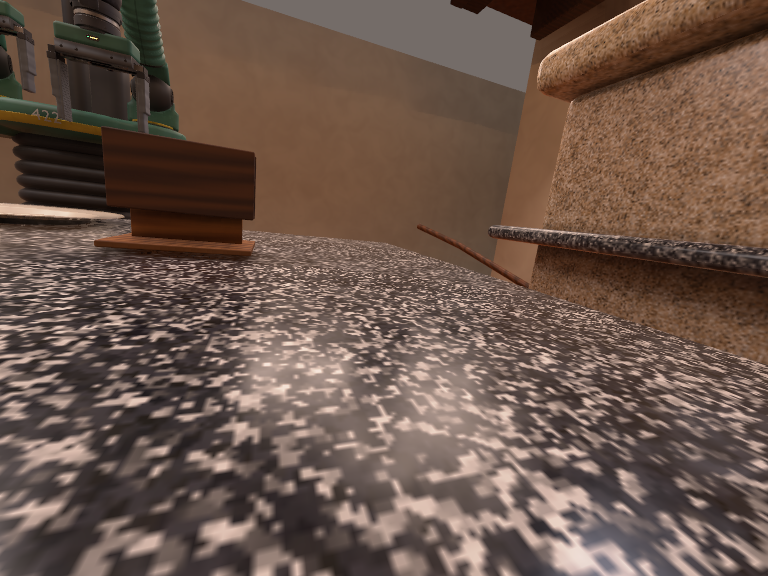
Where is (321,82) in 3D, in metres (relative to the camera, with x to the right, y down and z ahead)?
(-0.947, -3.114, 4.724)

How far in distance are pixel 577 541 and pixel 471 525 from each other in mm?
26

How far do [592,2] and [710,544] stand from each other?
11.778 ft

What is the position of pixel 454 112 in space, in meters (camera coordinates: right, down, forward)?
(1.250, -3.112, 5.527)

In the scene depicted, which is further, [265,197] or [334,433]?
[265,197]

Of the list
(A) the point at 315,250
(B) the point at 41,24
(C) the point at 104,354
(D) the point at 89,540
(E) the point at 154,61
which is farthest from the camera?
(B) the point at 41,24

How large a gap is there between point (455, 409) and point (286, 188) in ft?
17.359

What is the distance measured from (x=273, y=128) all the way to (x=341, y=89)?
1.225 meters

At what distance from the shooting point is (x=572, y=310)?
1.105 ft

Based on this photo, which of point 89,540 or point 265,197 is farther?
point 265,197

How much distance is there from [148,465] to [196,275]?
24.8 cm

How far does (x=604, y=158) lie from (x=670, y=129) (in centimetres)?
16.3

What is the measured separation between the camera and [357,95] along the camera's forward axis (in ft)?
16.188

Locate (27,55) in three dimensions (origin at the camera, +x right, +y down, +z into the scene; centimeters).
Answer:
(-75.4, -49.2, 66.0)

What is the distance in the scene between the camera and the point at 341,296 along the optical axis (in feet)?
0.927

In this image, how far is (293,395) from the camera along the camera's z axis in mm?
124

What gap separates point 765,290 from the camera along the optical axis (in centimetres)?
62.1

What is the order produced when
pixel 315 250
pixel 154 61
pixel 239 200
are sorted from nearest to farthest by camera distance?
pixel 239 200
pixel 315 250
pixel 154 61

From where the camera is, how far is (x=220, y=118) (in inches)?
173.73

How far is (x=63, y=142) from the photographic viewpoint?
914 mm

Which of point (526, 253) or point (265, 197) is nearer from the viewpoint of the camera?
point (526, 253)

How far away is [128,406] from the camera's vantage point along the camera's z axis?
10.7cm

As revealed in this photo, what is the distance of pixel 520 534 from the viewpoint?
78 millimetres
